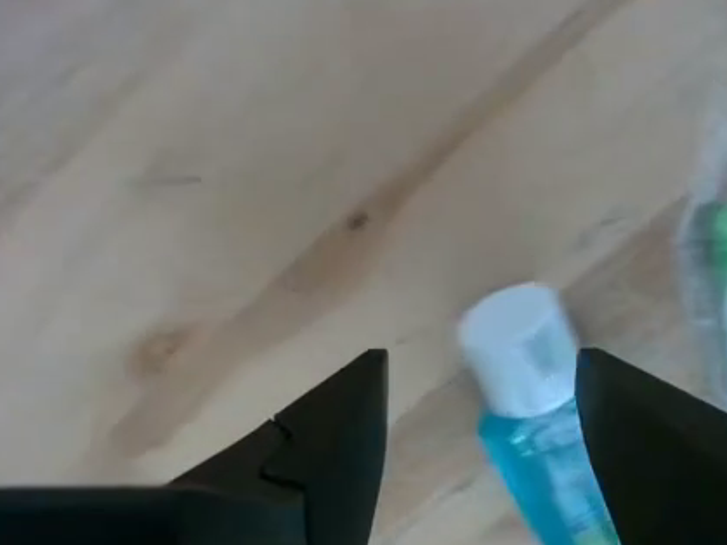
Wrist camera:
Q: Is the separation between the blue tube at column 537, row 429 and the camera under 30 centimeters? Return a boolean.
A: true
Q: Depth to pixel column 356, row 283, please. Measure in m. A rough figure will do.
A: 0.13
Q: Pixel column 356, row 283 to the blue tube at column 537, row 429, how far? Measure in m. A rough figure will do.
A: 0.05
